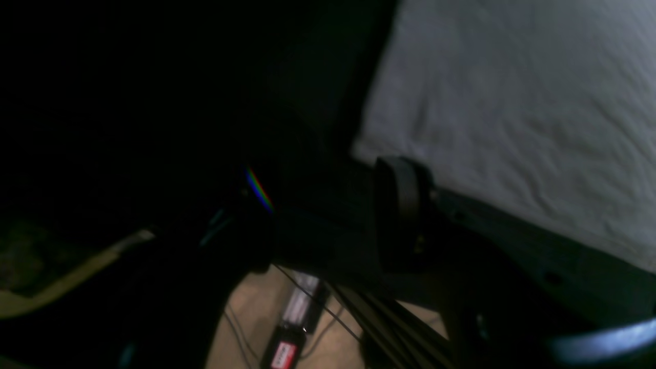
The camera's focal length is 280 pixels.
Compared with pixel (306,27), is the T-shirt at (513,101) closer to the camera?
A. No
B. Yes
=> A.
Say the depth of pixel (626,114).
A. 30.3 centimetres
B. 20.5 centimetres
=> B.
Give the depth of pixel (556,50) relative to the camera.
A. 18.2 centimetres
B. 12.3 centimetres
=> A.
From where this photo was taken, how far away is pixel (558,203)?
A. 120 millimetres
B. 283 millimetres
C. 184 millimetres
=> C.
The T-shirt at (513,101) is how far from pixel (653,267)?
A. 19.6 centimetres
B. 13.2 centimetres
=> A.
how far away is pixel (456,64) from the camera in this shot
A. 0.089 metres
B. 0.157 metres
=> B.
